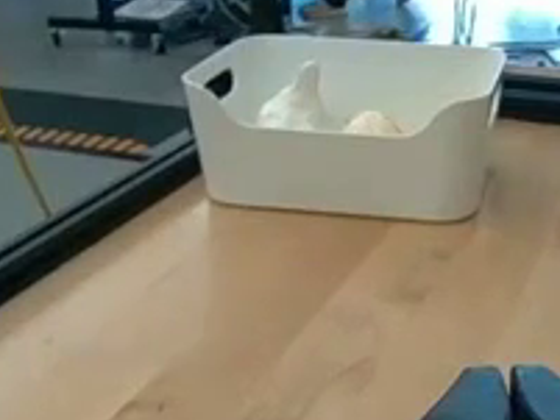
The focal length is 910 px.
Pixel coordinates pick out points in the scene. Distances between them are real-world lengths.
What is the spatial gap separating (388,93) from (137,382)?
13.14 inches

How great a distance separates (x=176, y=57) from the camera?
13.792 feet

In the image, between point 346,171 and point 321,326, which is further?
point 346,171

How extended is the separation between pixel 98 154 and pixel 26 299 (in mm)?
2672

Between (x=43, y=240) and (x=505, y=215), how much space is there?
275 mm

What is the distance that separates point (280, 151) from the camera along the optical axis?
57.3cm

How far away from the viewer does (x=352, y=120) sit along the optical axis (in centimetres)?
68.2

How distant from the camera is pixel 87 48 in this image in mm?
4373

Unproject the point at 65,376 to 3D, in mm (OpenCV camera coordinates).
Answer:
(-96, 77, 428)

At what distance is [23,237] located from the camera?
20.98 inches

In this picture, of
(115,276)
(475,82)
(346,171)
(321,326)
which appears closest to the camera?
(321,326)

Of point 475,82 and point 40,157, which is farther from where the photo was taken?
point 40,157

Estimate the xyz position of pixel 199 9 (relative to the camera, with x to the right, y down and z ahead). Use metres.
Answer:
(-0.362, -0.951, 4.487)

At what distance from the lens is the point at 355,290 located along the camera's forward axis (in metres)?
0.485

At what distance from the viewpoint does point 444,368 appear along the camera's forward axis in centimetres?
40.9

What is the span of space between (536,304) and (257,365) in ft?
0.485

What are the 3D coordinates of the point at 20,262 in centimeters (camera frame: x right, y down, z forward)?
(-13.7, 3.0, 51.3)

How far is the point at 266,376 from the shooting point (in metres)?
0.414

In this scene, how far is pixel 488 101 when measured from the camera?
0.537 meters

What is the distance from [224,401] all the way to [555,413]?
0.323 m

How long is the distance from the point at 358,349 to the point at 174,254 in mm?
151

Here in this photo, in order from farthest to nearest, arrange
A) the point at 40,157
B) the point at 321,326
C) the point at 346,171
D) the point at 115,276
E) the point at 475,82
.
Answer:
1. the point at 40,157
2. the point at 475,82
3. the point at 346,171
4. the point at 115,276
5. the point at 321,326
